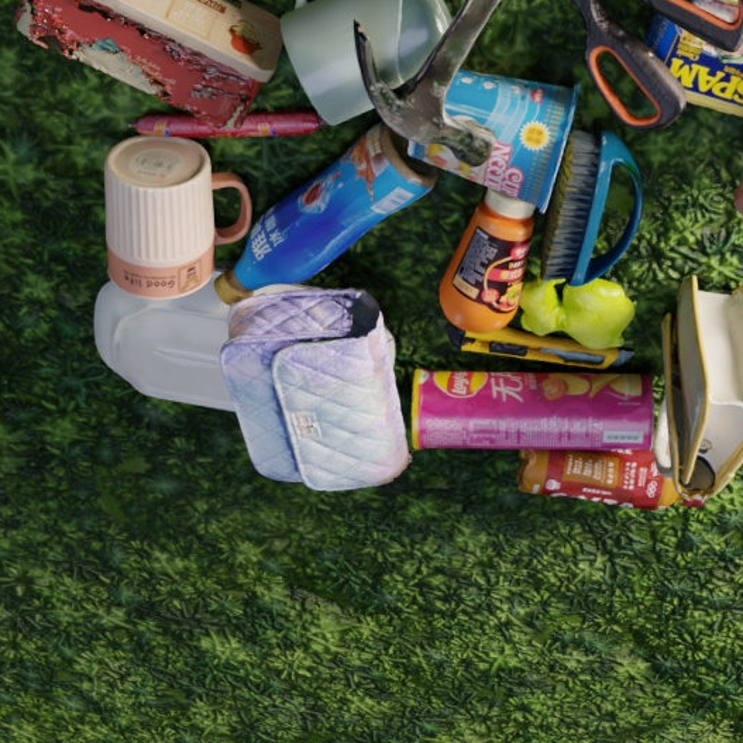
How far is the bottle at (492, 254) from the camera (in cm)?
103.6
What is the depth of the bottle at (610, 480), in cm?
120.2
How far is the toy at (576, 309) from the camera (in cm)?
109.3
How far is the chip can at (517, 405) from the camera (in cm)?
114.4
